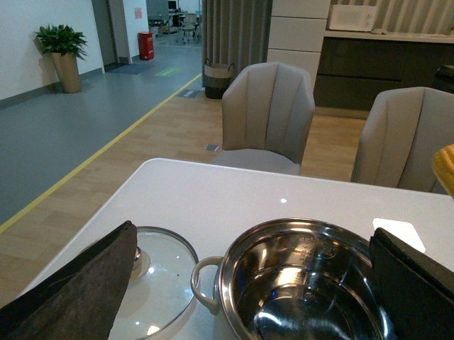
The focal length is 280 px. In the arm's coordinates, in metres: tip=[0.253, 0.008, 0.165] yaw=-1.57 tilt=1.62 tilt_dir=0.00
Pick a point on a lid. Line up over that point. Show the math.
Lid: at (158, 295)
Where the gripper would land: below the image
Offset right in the image ~ -0.110 m
Offset up in the image ~ 0.239 m
Image right, in the arm's axes = (cos(yaw), sin(yaw)) = (cos(-1.57), sin(-1.57)) = (0.001, -1.000)
Image up, in the arm's axes = (-sin(yaw), cos(yaw)) = (1.000, 0.001)
Move = offset right * image right + offset up * image up = -0.110 * (0.001, -1.000) + 0.239 * (1.000, 0.001) = (0.239, 0.110) m
Goal = tip + move = (0.253, 0.008) + (0.239, 0.110) = (0.492, 0.118) m
Distance to move = sqrt(0.239**2 + 0.110**2) = 0.263 m
Lined up before the move (within 0.02 m)? 0.263 >= 0.02, so no
